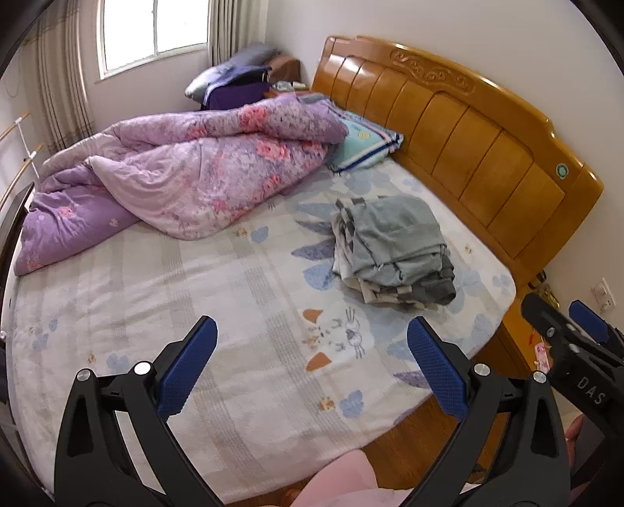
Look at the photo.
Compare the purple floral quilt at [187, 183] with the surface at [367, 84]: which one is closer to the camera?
The purple floral quilt at [187, 183].
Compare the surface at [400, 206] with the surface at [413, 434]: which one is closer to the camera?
The surface at [400, 206].
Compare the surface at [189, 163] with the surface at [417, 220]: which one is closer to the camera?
The surface at [417, 220].
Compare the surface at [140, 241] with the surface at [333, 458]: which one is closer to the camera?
The surface at [333, 458].
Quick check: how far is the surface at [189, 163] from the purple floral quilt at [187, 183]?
~82 millimetres.
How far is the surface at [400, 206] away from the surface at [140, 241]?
~836 millimetres.
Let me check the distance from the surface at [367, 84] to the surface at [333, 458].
~1578 millimetres.
